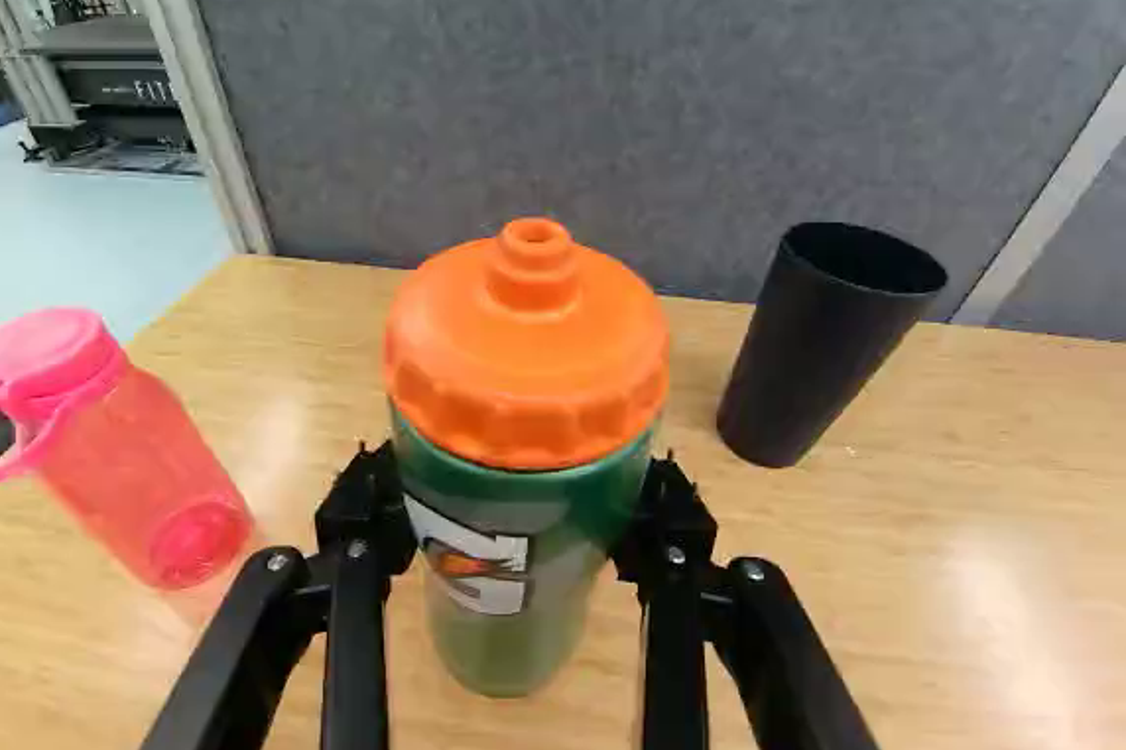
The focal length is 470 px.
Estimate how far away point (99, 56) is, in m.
2.27
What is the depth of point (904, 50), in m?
0.39
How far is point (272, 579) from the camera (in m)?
0.11
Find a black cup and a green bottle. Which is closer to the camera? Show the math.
Black cup: at (847, 288), depth ≈ 25.5 cm
Green bottle: at (524, 357), depth ≈ 9.4 cm
Depths: 9.4 < 25.5
Answer: green bottle
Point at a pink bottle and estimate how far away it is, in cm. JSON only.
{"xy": [69, 410], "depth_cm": 14.9}
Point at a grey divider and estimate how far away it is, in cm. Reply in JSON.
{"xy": [686, 58], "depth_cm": 41.8}
